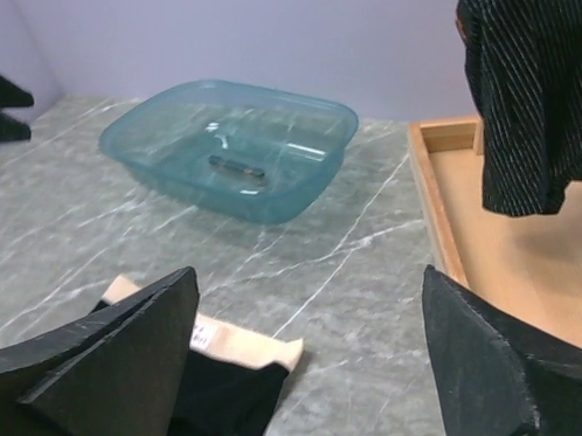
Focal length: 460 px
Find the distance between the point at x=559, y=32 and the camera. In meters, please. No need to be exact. About 0.38 m.
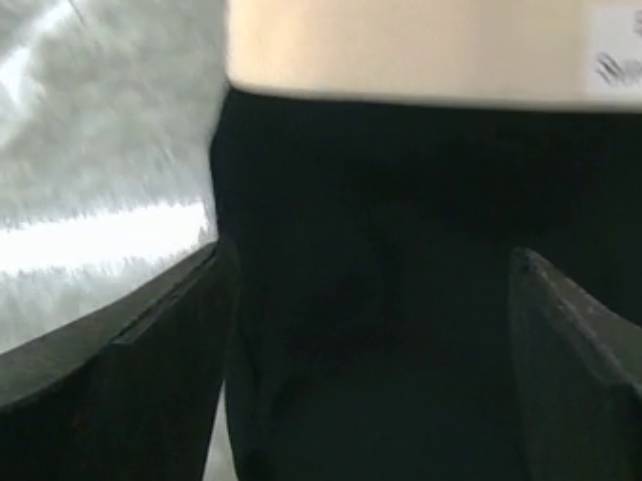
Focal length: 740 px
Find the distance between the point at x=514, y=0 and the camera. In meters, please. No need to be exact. About 0.20 m.
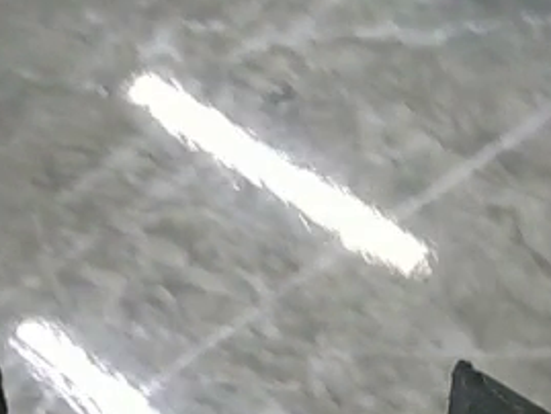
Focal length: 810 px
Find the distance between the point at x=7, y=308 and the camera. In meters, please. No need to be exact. About 0.40 m.
